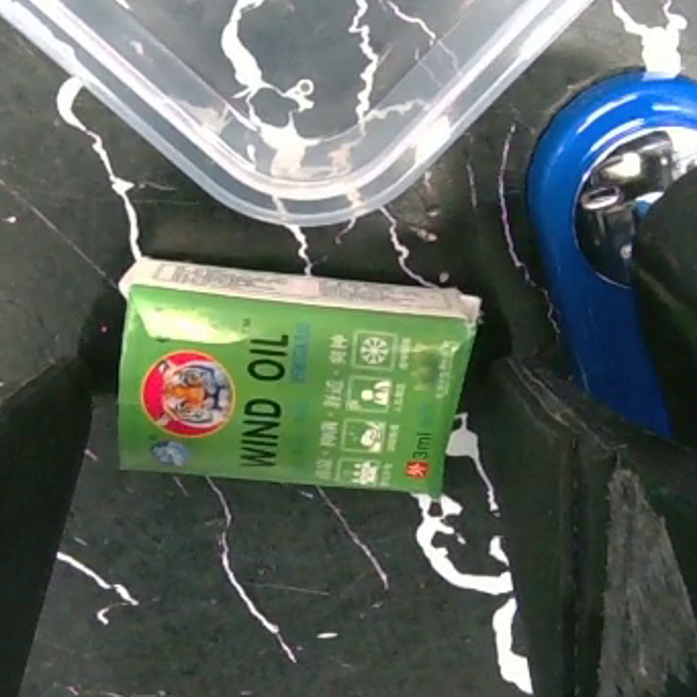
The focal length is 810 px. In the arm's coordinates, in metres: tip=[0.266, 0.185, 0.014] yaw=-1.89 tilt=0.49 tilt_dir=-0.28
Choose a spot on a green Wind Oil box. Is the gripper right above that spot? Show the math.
Green Wind Oil box: pixel (272, 377)
Where the gripper would land: (286, 372)
Offset right in the image ≈ -0.002 m
Offset up in the image ≈ 0.008 m
Image right, in the arm's axes = (cos(yaw), sin(yaw)) = (cos(-1.89), sin(-1.89)) = (-0.314, -0.949)
Image up, in the arm's axes = (-sin(yaw), cos(yaw)) = (0.949, -0.314)
Move = offset right × image right + offset up × image up = -0.002 × (-0.314, -0.949) + 0.008 × (0.949, -0.314) = (0.008, -0.001) m
Target = tip + move = (0.266, 0.185) + (0.008, -0.001) = (0.274, 0.184) m
Length of the move = √(0.008² + (-0.001)²) = 0.008 m
Lined up (within 0.02 m)? 0.008 < 0.02, so yes
